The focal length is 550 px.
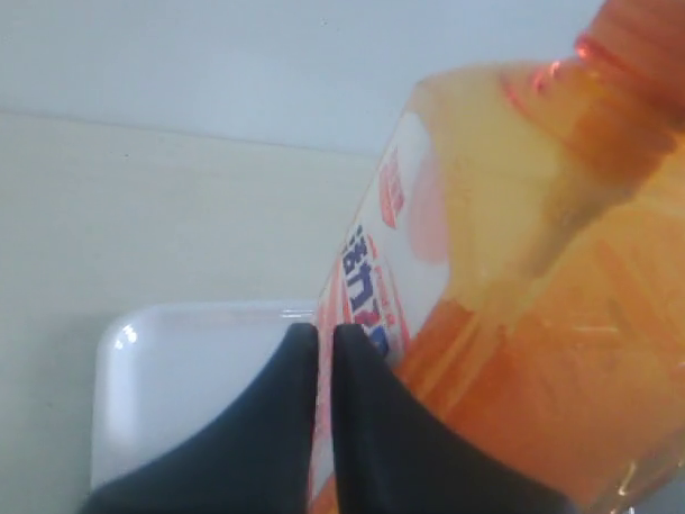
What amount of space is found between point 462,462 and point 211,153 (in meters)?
0.445

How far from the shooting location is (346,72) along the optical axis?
47.3 cm

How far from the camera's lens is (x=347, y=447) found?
0.278 ft

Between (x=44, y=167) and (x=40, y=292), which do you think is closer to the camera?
(x=40, y=292)

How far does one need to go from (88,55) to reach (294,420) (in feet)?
1.389

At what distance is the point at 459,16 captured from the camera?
0.455 m

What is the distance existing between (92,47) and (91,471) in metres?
0.309

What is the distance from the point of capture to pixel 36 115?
44.3cm

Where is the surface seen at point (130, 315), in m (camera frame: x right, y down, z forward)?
(-0.120, 0.033, 0.314)

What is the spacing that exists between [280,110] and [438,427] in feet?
1.451

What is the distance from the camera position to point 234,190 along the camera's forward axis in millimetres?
444

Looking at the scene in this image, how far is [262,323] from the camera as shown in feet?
1.119

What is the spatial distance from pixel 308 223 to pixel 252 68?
138mm

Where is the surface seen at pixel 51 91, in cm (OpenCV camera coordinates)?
(-22.8, -12.9, 42.9)

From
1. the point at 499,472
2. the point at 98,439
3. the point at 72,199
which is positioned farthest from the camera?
the point at 72,199

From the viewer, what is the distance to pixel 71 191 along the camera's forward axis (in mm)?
392

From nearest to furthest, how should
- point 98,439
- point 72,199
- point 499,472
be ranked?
point 499,472, point 98,439, point 72,199

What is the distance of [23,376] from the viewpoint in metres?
0.277

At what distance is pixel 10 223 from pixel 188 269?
0.115 metres

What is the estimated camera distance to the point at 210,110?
1.548 ft

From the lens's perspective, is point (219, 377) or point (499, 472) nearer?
point (499, 472)

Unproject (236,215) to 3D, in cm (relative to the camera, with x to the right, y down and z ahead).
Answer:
(-8.1, -3.2, 42.1)

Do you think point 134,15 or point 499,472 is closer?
point 499,472
